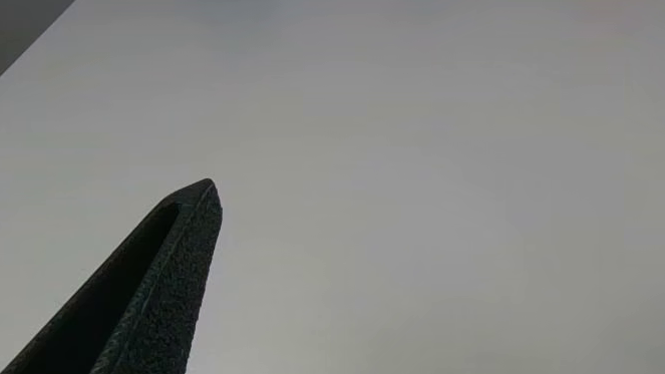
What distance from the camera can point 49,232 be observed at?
0.336m

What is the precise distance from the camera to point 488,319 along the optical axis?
25.9 centimetres

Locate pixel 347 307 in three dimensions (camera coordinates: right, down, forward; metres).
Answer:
(0.007, 0.051, 0.274)

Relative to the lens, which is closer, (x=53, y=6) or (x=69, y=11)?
(x=69, y=11)

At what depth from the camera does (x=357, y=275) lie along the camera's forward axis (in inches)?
11.30

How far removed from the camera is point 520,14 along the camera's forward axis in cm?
46.1

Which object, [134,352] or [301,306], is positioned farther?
[301,306]

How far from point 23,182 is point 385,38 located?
0.786 ft

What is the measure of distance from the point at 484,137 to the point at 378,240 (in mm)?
96

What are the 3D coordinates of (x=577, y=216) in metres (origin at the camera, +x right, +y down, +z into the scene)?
(0.118, 0.014, 0.297)

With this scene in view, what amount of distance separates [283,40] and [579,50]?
0.203 metres

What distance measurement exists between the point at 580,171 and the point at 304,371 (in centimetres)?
17.4

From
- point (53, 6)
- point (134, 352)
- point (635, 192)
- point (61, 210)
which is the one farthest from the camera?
point (53, 6)

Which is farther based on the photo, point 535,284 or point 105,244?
point 105,244

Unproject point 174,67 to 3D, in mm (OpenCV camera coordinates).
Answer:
(-102, -78, 449)

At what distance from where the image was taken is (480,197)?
1.039 ft

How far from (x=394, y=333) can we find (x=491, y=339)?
3.9cm

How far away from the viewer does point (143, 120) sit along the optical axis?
402 mm

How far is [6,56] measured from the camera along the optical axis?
0.919m

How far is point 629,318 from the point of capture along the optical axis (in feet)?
0.819

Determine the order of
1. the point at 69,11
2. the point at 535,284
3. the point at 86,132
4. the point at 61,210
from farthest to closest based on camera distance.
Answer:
the point at 69,11 → the point at 86,132 → the point at 61,210 → the point at 535,284

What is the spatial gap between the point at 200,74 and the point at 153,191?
0.381 ft

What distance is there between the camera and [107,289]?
0.315 feet
